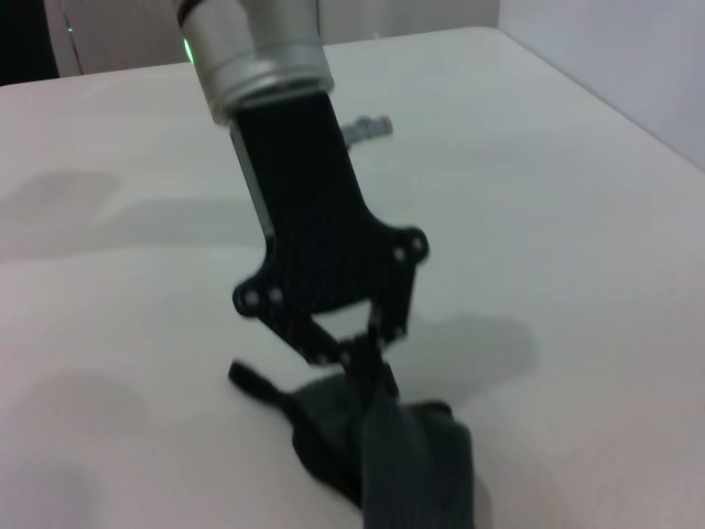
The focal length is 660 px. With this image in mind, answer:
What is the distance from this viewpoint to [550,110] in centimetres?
64.9

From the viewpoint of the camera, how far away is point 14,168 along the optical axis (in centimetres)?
55.4

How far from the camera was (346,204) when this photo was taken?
0.28 m

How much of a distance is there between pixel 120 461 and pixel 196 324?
101mm

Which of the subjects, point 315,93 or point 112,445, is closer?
point 315,93

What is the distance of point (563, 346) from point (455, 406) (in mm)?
85

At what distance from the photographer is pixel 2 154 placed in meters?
0.57

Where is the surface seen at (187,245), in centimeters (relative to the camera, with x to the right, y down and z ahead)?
(-12.3, -1.5, 48.0)

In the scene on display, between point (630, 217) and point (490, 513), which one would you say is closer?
point (490, 513)

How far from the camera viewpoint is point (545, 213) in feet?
1.70

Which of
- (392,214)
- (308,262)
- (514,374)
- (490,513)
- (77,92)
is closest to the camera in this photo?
(308,262)

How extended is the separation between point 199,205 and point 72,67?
4.231ft

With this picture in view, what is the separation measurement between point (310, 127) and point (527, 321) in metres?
0.21

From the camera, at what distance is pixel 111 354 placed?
0.40m

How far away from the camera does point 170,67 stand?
718mm

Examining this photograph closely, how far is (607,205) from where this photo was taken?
1.728ft

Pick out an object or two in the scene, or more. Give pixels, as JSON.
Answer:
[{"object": "rag", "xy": [380, 457]}]

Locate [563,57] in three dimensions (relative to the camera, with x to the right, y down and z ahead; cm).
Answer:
(21.4, -21.9, 70.8)
